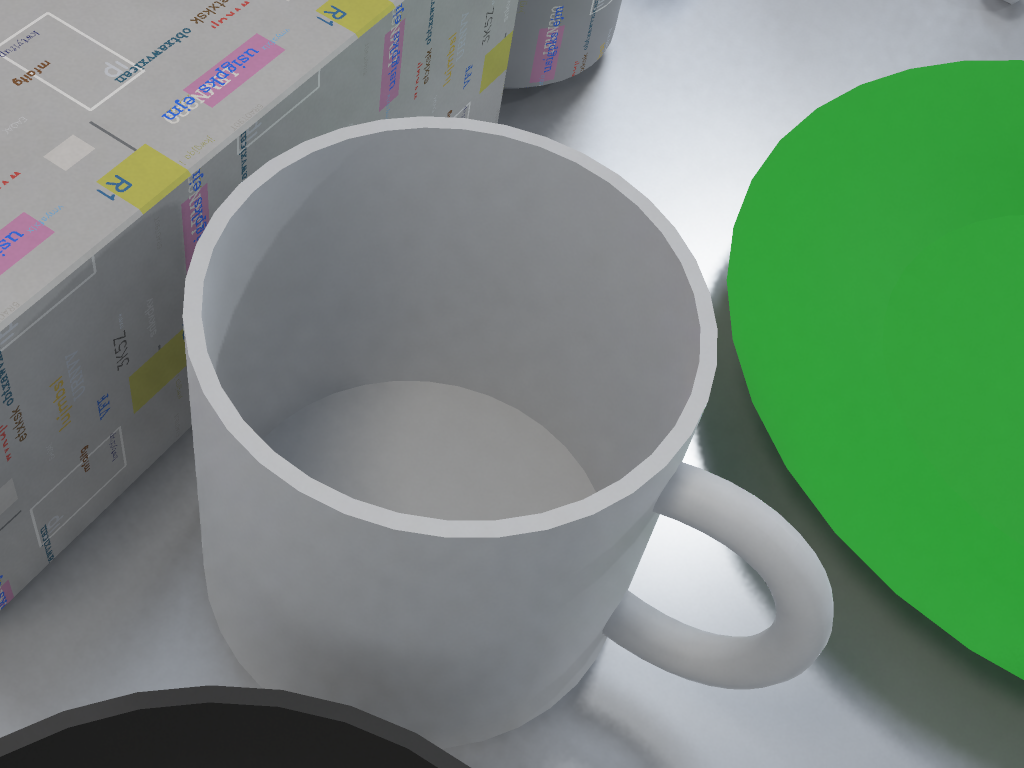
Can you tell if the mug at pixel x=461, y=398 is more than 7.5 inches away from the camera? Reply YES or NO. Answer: YES
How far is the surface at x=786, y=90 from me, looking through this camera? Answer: About 16 inches.
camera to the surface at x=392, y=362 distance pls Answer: Its depth is about 13 inches.
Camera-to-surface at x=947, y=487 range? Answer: Around 13 inches.
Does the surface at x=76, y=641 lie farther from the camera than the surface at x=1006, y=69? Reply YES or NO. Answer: NO
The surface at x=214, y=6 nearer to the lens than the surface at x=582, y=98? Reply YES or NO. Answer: YES
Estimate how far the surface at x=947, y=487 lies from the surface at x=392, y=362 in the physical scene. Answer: Around 5 inches, point to point.
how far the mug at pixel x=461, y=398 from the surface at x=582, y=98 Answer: Approximately 4 inches.
